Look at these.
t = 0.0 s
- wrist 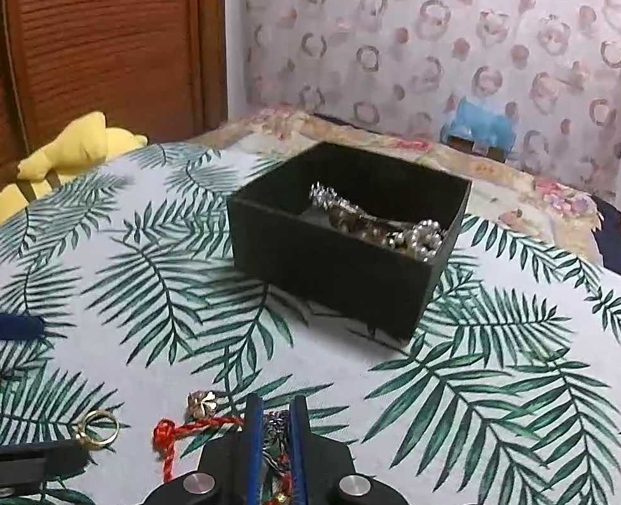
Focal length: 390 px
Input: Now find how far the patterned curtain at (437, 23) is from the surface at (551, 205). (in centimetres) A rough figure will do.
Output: About 117 cm apart.
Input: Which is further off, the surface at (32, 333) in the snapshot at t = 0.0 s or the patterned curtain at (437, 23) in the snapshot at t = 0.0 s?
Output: It would be the patterned curtain at (437, 23) in the snapshot at t = 0.0 s.
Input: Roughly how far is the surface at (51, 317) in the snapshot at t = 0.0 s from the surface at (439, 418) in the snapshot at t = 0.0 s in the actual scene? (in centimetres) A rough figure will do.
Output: The distance is about 25 cm.
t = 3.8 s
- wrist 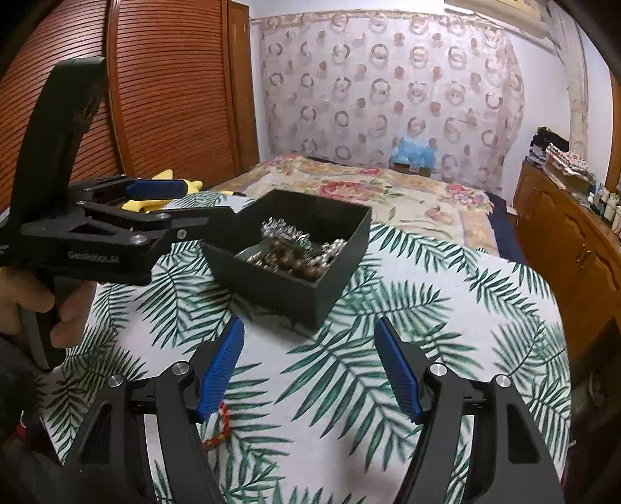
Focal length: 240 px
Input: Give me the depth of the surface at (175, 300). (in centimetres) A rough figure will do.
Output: Roughly 23 cm from the viewpoint.
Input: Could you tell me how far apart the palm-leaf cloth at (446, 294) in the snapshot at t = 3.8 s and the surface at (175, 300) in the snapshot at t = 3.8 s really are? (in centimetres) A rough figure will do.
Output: It's about 29 cm.
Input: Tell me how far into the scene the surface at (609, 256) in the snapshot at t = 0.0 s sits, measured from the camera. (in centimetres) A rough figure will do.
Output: Maybe 91 cm.
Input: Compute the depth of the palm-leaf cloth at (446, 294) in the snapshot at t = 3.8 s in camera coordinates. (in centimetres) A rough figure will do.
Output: Depth: 21 cm.
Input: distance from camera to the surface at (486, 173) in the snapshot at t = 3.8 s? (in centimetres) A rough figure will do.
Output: 146 cm.
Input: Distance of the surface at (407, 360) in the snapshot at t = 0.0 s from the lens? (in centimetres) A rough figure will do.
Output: Around 21 cm.
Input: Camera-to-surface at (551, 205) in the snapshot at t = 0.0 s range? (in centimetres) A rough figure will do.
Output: Roughly 112 cm.
